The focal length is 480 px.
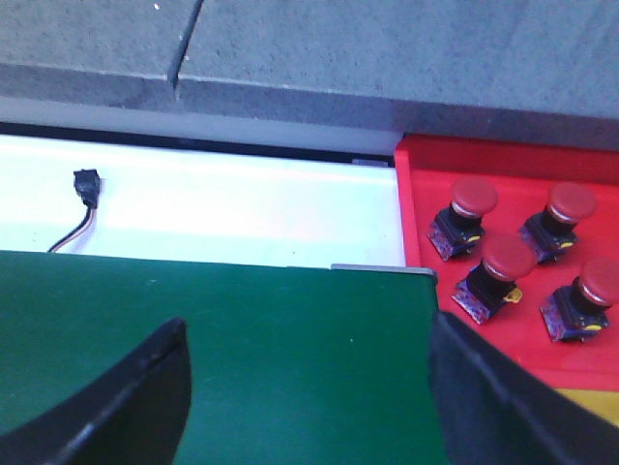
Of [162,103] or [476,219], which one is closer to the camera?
[476,219]

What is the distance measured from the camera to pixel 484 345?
0.312ft

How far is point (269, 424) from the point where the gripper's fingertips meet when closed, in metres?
0.187

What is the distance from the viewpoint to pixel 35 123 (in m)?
0.492

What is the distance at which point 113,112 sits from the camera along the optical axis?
0.475 m

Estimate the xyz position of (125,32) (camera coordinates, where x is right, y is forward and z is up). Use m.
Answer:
(-0.173, 0.459, 0.180)

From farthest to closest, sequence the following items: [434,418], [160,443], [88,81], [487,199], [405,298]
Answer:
[88,81]
[487,199]
[405,298]
[434,418]
[160,443]

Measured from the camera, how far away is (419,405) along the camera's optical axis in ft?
0.965

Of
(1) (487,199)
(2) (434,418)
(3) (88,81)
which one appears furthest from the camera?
(3) (88,81)

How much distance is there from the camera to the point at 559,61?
482 millimetres

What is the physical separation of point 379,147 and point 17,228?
0.353 m

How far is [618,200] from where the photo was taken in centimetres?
50.0

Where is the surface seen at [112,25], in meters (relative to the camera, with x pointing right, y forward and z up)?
(-0.187, 0.464, 0.189)

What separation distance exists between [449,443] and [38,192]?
0.463 metres

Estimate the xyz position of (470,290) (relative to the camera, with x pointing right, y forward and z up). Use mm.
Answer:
(134, 390, -56)

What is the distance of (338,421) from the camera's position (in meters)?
0.284

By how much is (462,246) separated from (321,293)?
15.8 cm

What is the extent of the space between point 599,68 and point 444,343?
49.4cm

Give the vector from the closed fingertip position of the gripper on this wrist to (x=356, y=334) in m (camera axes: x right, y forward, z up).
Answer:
(0.030, 0.201, -0.043)

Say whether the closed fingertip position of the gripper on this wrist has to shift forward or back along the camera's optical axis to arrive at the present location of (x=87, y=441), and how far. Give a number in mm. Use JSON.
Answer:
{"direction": "back", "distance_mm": 51}

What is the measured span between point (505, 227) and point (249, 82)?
0.919ft

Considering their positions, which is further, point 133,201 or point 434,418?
point 133,201

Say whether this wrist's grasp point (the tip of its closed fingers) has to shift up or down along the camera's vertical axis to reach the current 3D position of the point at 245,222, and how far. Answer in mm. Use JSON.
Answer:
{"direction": "up", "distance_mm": 31}

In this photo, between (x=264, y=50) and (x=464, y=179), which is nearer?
(x=464, y=179)

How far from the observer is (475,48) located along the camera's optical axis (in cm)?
48.5

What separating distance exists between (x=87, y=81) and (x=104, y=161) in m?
0.085

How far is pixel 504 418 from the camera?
3.02 inches
